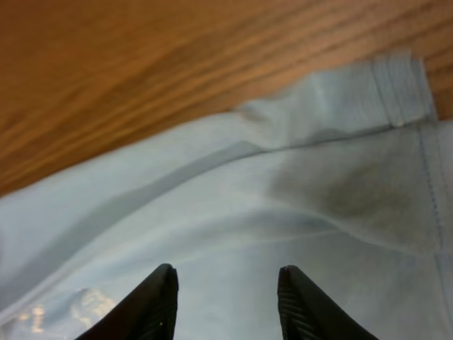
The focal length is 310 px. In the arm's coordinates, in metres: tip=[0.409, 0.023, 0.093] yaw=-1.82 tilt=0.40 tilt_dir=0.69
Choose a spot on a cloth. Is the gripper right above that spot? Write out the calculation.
Cloth: pixel (306, 180)
Spot straight below the gripper: (279, 197)
Error right in the image ≈ 0.015 m
Error up in the image ≈ 0.012 m
Image right, in the arm's axes = (cos(yaw), sin(yaw)) = (cos(-1.82), sin(-1.82)) = (-0.247, -0.969)
Image up, in the arm's axes = (-sin(yaw), cos(yaw)) = (0.969, -0.247)
Move = error right × image right + error up × image up = 0.015 × (-0.247, -0.969) + 0.012 × (0.969, -0.247) = (0.008, -0.017) m
Goal = tip + move = (0.409, 0.023) + (0.008, -0.017) = (0.417, 0.006) m
Length of the move = √(0.008² + (-0.017)²) = 0.019 m
Lined up (within 0.02 m)? 0.019 < 0.02, so yes
